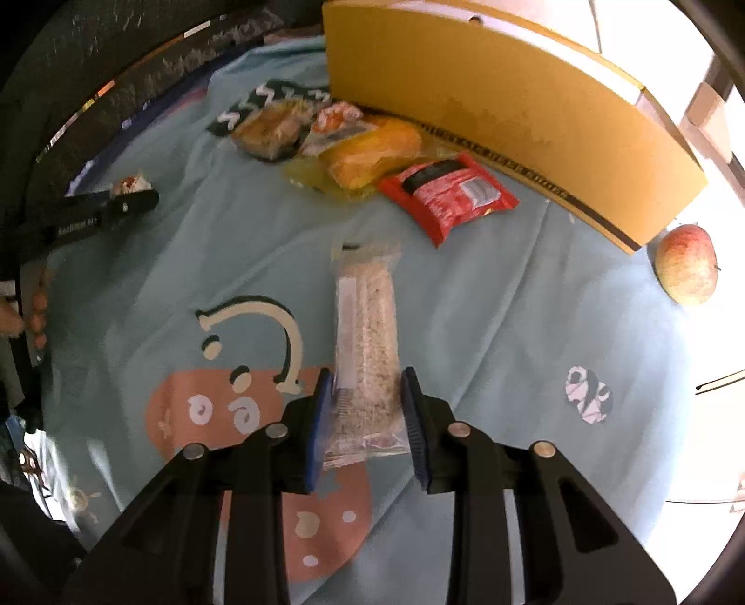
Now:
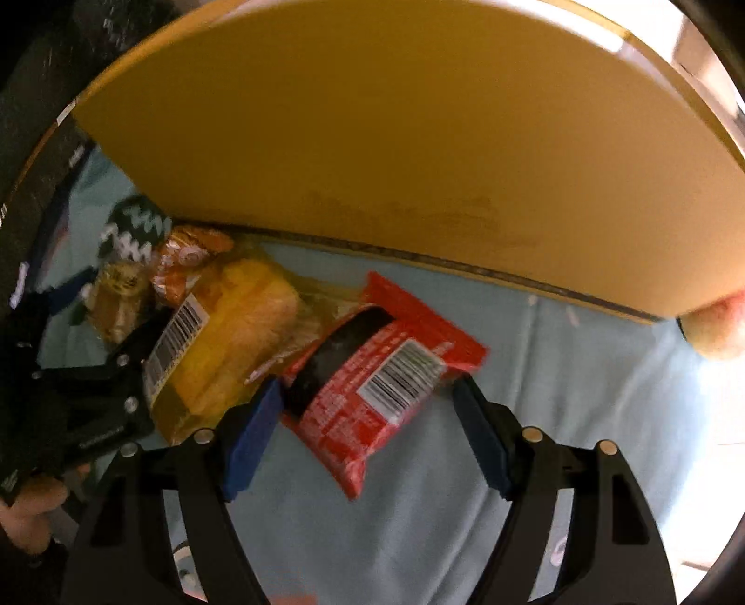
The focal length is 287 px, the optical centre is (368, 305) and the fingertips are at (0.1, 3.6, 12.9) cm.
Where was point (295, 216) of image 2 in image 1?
[433, 111]
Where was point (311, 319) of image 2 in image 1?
[428, 153]
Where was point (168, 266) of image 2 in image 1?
[335, 111]
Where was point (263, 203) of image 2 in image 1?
[419, 98]
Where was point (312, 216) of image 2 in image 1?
[443, 112]
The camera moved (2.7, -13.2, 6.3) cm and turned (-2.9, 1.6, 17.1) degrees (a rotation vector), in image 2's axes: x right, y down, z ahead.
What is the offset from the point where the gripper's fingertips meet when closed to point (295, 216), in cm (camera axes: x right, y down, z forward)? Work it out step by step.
Match in image 1: (433, 111)
Lens distortion: too large to triangulate
Estimated depth ≈ 11.4 cm
Right of the camera ≈ -3.1 cm
Down from the camera ≈ -3.7 cm
From the fingertips = (right, down, depth) − fingertips = (-3.1, -3.7, 11.4) − (0.1, 3.6, 12.9) = (-3.2, -7.3, -1.5) cm
If I closed now, would that point be between the fingertips? no
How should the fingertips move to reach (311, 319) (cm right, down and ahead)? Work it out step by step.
Match in image 1: (428, 153)
Lens distortion: too large to triangulate
Estimated depth ≈ 11.0 cm
Right of the camera = (x − centre x) × depth / focal length = (311 − 368) × 11.0 / 287 = -2.2 cm
Down from the camera = (y − centre y) × depth / focal length = (319 − 305) × 11.0 / 287 = 0.5 cm
From the fingertips = (right, down, depth) − fingertips = (-2.2, 0.5, 11.0) − (0.1, 3.6, 12.9) = (-2.3, -3.1, -1.9) cm
If I closed now, would that point be between the fingertips? no
